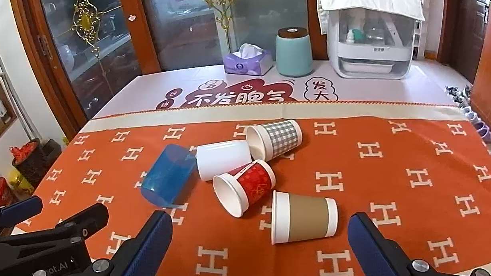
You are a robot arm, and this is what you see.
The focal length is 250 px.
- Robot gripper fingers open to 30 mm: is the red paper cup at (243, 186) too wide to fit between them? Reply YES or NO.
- YES
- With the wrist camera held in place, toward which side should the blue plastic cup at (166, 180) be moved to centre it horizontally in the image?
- Right
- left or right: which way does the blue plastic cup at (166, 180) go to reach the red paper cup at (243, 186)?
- Right
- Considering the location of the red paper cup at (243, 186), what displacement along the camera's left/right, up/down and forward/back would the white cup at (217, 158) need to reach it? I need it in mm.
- 50 mm right, 37 mm down and 65 mm back
